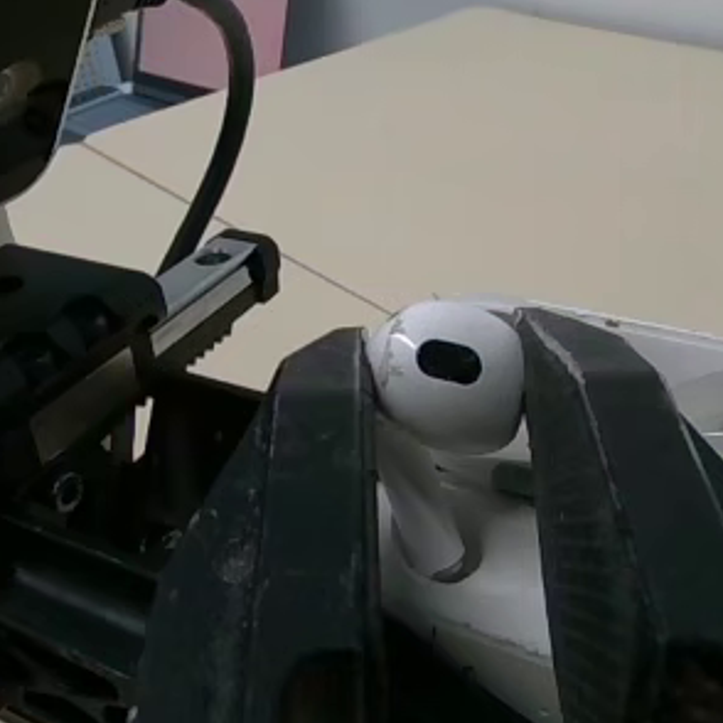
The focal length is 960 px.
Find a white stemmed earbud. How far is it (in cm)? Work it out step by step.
Position in the image: (446, 362)
Edges: (445, 303), (445, 579)
Span in pixels = 579 − 303 = 276 px
Actual span ≈ 2.7 cm
Depth = focal length × actual span ÷ span in pixels = 960 × 2.7 ÷ 276 = 9.4 cm
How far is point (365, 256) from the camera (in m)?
0.464
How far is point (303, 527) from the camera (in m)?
0.066
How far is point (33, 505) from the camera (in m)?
0.121
